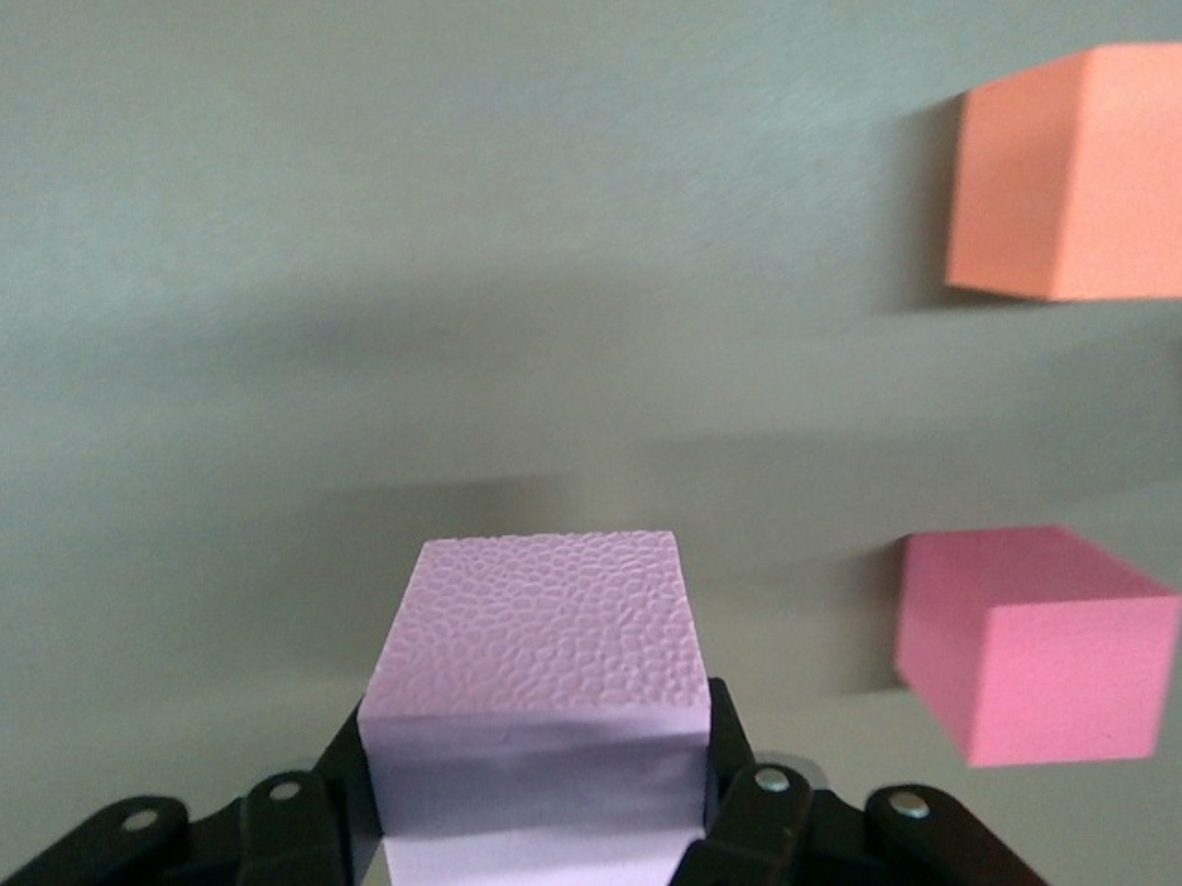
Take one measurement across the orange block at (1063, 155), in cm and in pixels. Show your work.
Actual size ≈ 6.1 cm
Endpoints: (1063, 58), (1063, 299)
Apparent size = 299 − 58 = 241 px
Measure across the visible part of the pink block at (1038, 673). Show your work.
Actual size ≈ 8.4 cm
Endpoints: (1038, 526), (1038, 763)
Apparent size = 763 − 526 = 237 px
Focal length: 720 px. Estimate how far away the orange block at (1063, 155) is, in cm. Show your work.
Depth = focal length × actual size ÷ apparent size = 720 × 6.1 ÷ 241 = 18.2 cm
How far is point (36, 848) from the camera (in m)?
0.31
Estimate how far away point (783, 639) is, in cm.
28.6
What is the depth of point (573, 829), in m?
0.12
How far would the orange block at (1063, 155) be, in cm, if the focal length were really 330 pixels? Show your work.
Depth = focal length × actual size ÷ apparent size = 330 × 6.1 ÷ 241 = 8.4 cm
